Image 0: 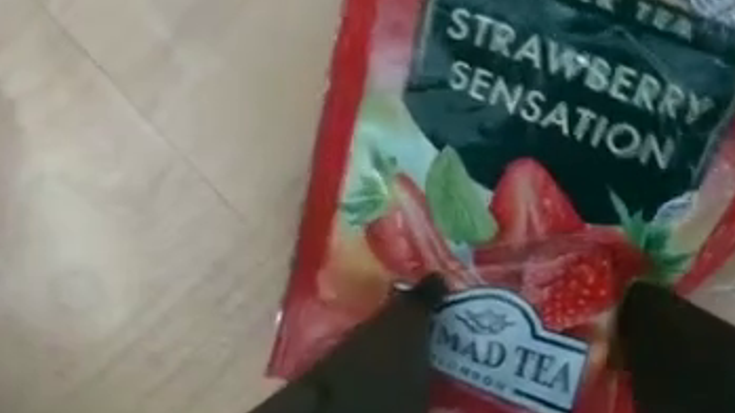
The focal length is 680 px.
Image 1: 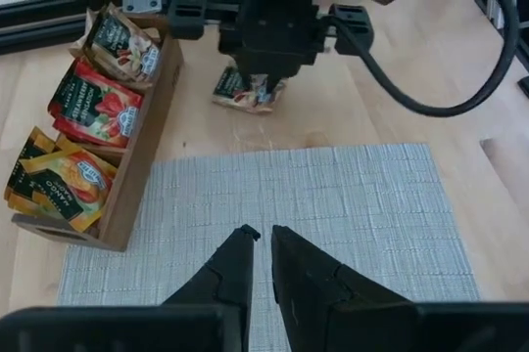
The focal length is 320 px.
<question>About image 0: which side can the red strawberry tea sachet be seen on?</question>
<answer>Right</answer>
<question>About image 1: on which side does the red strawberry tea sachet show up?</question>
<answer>Left</answer>
